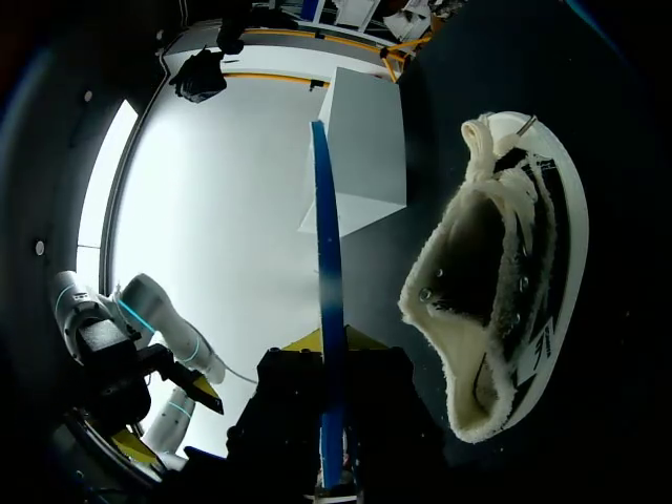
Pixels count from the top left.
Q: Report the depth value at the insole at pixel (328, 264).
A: 0.086 m
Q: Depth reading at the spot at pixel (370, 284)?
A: 0.455 m
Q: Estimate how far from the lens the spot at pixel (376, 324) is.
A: 0.402 m
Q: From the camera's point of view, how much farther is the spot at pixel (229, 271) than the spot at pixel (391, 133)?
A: 1.045 m
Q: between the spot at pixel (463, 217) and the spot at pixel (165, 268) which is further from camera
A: the spot at pixel (165, 268)
